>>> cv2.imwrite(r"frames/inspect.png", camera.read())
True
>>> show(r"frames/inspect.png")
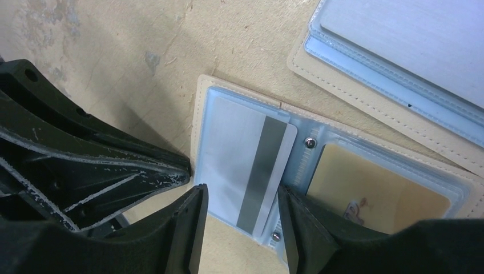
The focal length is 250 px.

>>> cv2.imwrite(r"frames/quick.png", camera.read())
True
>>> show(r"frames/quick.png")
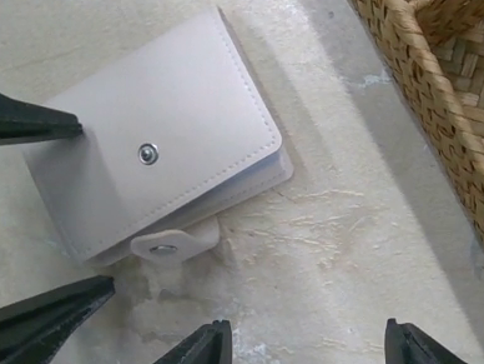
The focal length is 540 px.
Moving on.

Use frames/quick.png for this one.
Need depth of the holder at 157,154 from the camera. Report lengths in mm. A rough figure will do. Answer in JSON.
{"value_mm": 229}
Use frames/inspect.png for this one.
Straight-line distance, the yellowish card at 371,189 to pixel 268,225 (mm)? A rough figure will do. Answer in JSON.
{"value_mm": 73}
